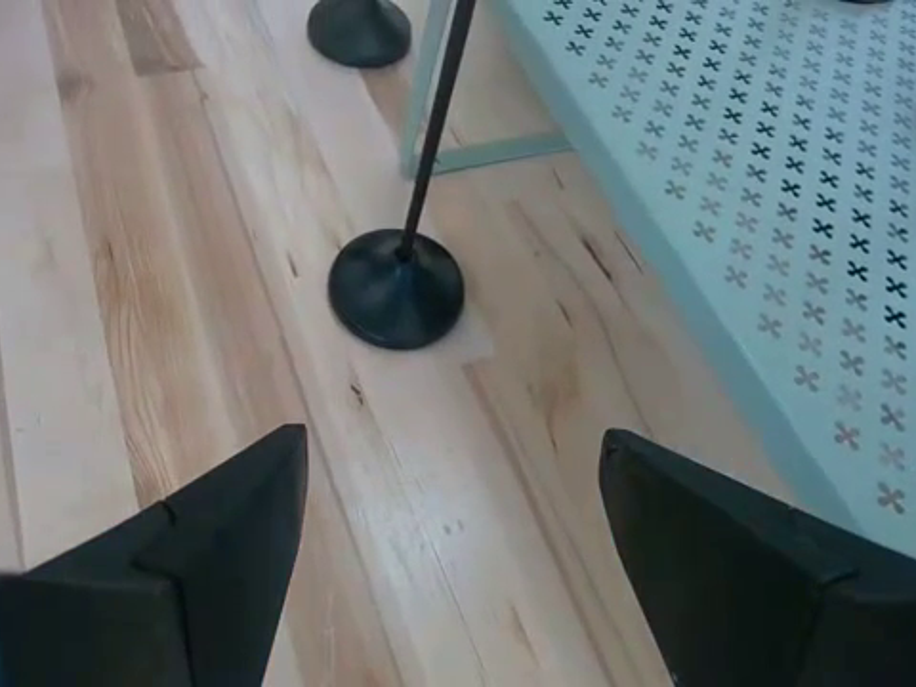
> For alignment with the black holder at 361,31, how much vertical motion in the tool frame does the gripper need? Roughly is fine. Spell it out.
Up: four inches.
> Is the black holder at 361,31 to your left, gripper-wise? (Y/N)
Y.
> What's the approach-axis offset to the black holder at 361,31 from the fingertips? Roughly is fine. Spell it out.
Thirteen inches.
